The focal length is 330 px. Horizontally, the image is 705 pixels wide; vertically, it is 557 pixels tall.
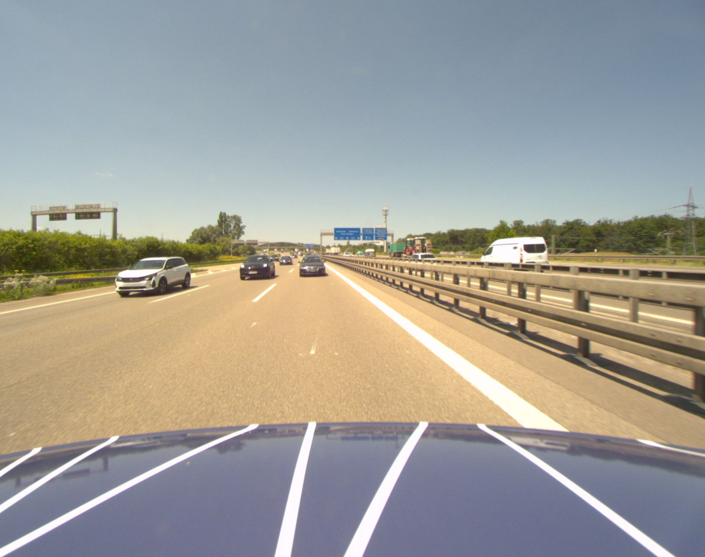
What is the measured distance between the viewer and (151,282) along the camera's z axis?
12.6 metres

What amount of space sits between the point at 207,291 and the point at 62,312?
5.86 meters

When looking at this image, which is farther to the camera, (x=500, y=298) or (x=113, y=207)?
(x=113, y=207)

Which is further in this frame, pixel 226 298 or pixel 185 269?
pixel 185 269

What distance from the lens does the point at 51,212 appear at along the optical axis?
49.6 m

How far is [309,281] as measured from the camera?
65.2 ft

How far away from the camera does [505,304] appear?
11.0 m

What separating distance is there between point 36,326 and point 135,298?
17.6ft

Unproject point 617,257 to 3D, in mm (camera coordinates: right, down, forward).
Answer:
(23228, -1984, 32758)

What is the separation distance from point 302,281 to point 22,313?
12.6 m

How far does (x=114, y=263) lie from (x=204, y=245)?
1017 inches

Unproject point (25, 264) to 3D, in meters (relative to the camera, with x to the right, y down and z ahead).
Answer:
(-32.24, -1.30, 28.49)

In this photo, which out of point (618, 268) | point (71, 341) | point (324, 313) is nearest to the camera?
point (71, 341)

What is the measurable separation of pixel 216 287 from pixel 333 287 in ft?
21.0

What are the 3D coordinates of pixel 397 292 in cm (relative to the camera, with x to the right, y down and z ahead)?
(166, 55, 1365)

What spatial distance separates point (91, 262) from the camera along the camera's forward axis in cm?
3599

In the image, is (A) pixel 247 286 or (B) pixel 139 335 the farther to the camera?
(A) pixel 247 286

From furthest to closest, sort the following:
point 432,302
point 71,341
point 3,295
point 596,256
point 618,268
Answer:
point 596,256, point 618,268, point 3,295, point 432,302, point 71,341

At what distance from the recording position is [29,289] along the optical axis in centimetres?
1325

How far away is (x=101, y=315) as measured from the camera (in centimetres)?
924

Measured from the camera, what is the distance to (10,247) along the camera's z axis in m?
26.3

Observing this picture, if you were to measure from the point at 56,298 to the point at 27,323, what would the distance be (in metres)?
7.10

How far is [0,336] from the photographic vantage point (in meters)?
6.65
